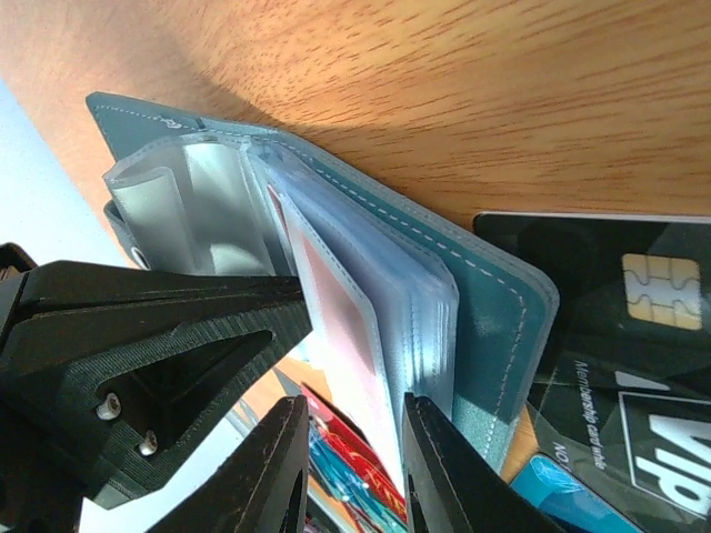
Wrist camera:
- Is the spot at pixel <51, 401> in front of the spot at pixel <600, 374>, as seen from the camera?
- No.
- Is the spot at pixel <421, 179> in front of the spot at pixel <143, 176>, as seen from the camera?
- Yes.
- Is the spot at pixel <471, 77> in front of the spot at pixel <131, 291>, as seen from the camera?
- Yes.
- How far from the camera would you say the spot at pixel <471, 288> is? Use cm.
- Roughly 7.3 centimetres from the viewpoint.
